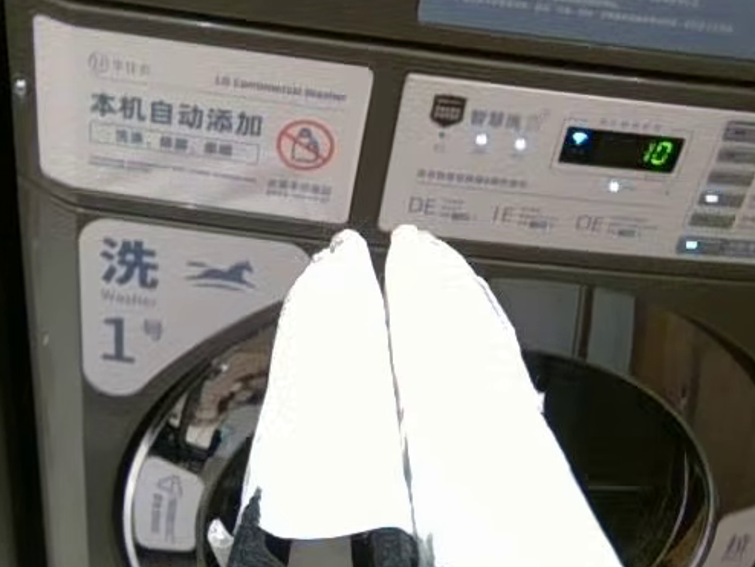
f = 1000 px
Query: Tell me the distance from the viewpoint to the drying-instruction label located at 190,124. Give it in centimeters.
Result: ~57.2 cm
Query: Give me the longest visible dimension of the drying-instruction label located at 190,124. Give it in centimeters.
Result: ~18.9 cm
